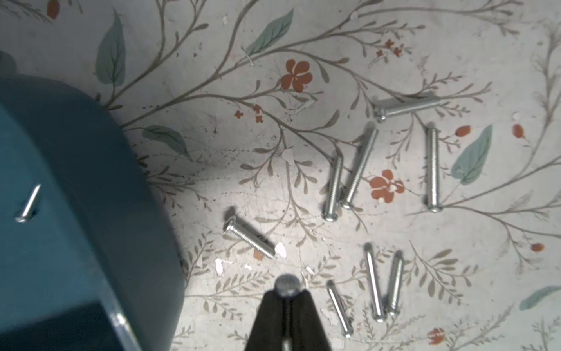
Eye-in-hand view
Where along the depth axis is the floral table at x=536, y=46, counting from the camera?
A) 54 mm
B) 128 mm
C) 84 mm
D) 35 mm

B) 128 mm

Please tell me the depth of pixel x=1, y=8 as seen from the camera.
A) 125 mm
B) 71 mm

A) 125 mm

Is pixel x=545, y=47 less than 60 mm away from where the picture was taken?
A) No
B) Yes

A) No

Is pixel x=235, y=287 farther from the camera than pixel x=411, y=75, or is it the other way around?
A) pixel x=411, y=75
B) pixel x=235, y=287

B) pixel x=235, y=287

How far into the scene is pixel x=187, y=212, counting from the camera?
A) 244 mm
B) 153 mm

B) 153 mm

Where along the depth axis is pixel x=281, y=120, counting from the camera?
A) 139 mm
B) 244 mm

A) 139 mm

